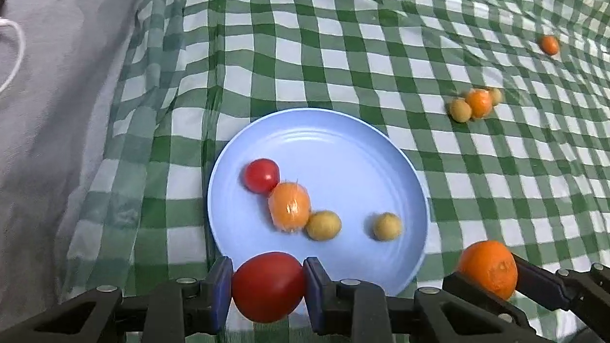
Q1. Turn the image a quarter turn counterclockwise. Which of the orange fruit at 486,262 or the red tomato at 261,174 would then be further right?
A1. the orange fruit

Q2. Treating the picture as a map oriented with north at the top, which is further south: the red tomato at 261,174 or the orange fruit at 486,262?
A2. the orange fruit

